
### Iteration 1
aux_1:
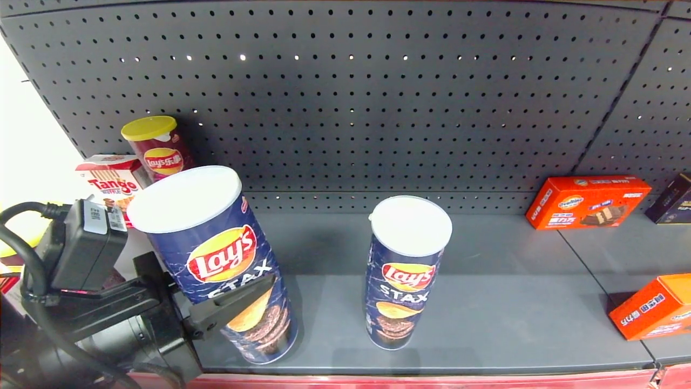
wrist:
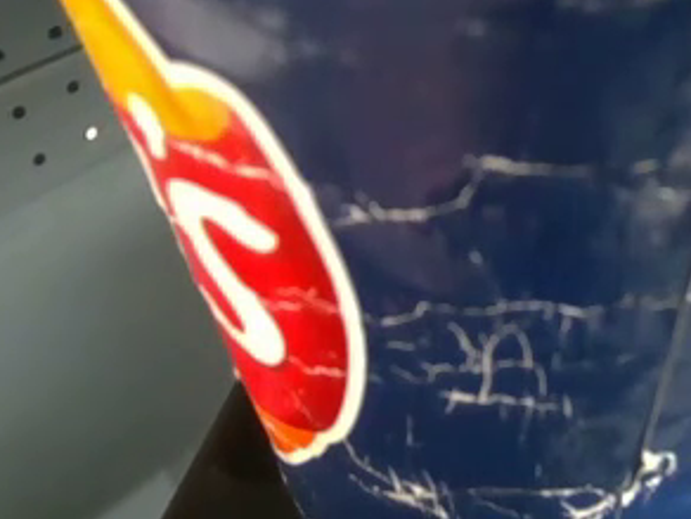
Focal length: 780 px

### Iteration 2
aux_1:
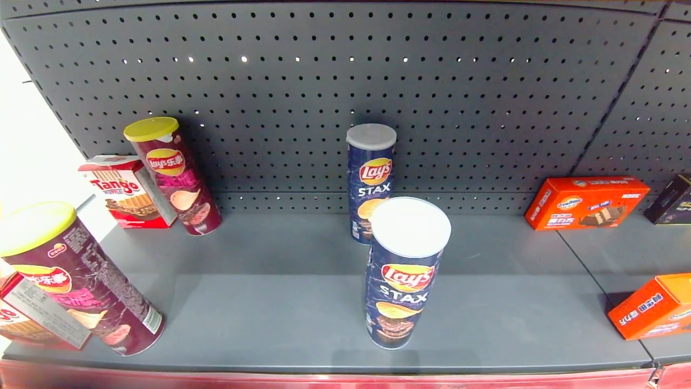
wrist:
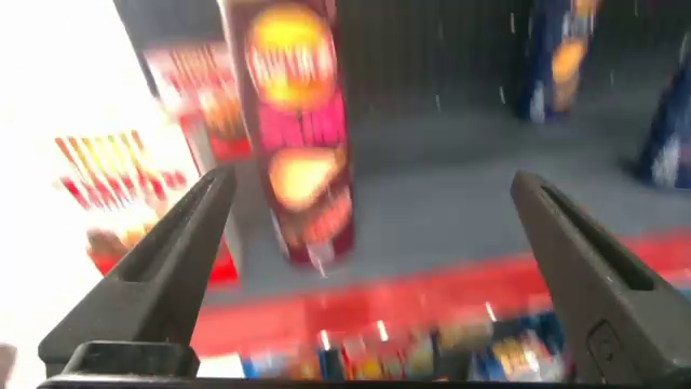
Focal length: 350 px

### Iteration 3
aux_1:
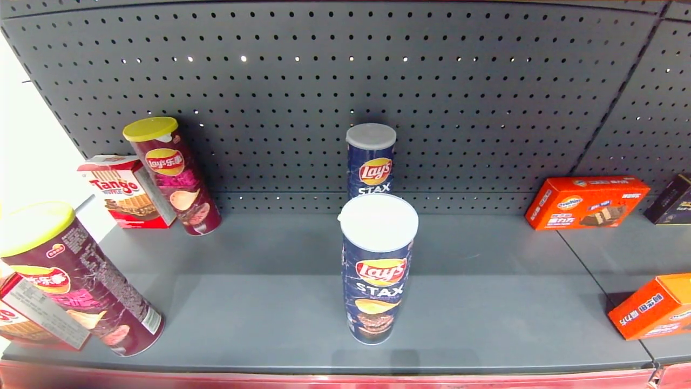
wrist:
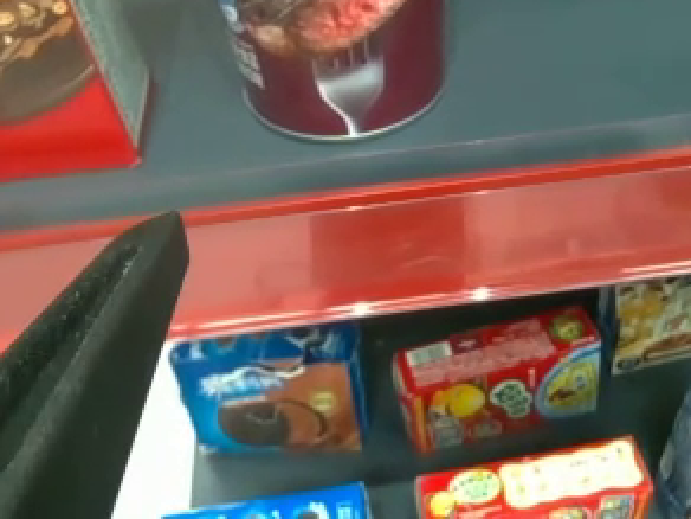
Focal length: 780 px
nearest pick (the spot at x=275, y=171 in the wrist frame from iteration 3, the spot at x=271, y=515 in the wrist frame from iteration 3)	the spot at x=275, y=171 in the wrist frame from iteration 3
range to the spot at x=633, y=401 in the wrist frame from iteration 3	0.54 m
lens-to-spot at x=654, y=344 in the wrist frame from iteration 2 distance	0.07 m
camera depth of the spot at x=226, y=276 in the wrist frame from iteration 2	0.25 m
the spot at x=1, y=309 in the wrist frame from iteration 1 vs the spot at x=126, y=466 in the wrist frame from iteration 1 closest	the spot at x=126, y=466 in the wrist frame from iteration 1
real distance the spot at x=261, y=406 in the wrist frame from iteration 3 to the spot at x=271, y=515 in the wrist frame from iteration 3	0.10 m
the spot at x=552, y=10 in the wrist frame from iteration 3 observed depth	0.25 m
